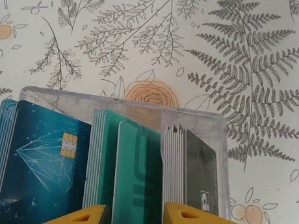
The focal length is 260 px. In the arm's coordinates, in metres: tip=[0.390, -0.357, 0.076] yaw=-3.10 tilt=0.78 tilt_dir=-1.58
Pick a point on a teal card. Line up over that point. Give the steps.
Teal card: pixel (138, 180)
Spot straight below the gripper: (134, 215)
Offset right in the image ≈ 0.002 m
Offset up in the image ≈ 0.015 m
Image right, in the arm's axes = (cos(yaw), sin(yaw)) = (cos(-3.10), sin(-3.10)) = (-0.999, -0.042)
Image up, in the arm's axes = (-sin(yaw), cos(yaw)) = (0.042, -0.999)
Move = offset right * image right + offset up * image up = 0.002 * (-0.999, -0.042) + 0.015 * (0.042, -0.999) = (-0.001, -0.015) m
Goal = tip + move = (0.390, -0.357) + (-0.001, -0.015) = (0.389, -0.372) m
Length of the move = sqrt((-0.001)^2 + (-0.015)^2) = 0.015 m
Lined up before the move (within 0.02 m)? 0.015 < 0.02, so yes
